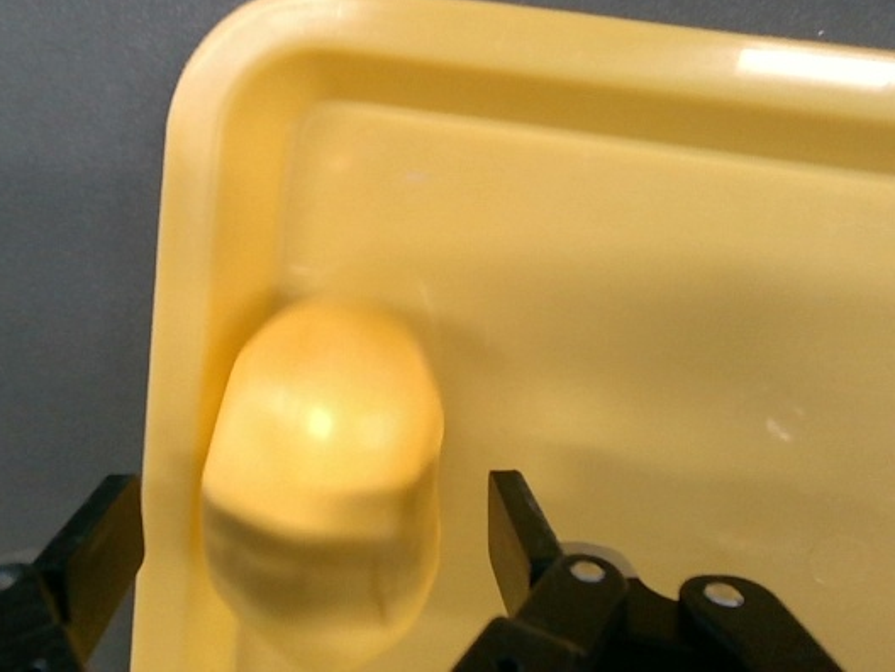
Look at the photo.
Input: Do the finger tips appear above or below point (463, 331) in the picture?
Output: below
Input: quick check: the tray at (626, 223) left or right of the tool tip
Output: right
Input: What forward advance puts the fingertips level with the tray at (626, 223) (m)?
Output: 0.019
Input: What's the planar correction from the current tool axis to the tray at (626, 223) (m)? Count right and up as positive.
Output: (0.083, 0.074)
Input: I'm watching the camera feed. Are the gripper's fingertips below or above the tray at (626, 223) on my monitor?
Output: below
